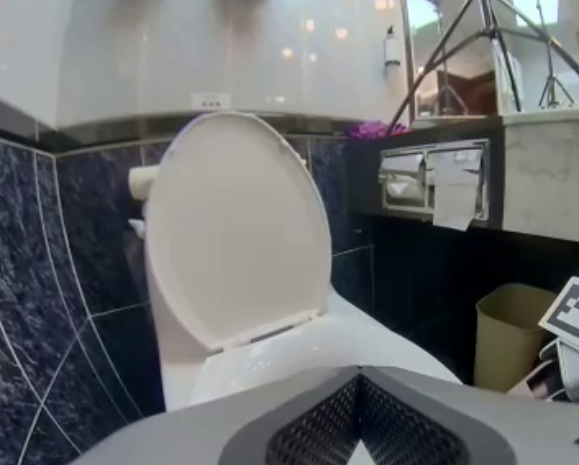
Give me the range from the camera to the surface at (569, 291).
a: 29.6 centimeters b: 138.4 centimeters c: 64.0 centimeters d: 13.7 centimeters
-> d
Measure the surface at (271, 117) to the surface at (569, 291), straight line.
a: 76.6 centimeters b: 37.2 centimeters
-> a
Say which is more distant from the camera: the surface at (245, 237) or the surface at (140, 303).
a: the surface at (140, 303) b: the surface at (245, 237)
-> a
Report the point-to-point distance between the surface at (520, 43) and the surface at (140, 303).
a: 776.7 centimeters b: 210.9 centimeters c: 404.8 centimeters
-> b
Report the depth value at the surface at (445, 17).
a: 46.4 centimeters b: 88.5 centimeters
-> b
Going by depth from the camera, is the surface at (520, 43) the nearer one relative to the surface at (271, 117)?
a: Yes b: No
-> b
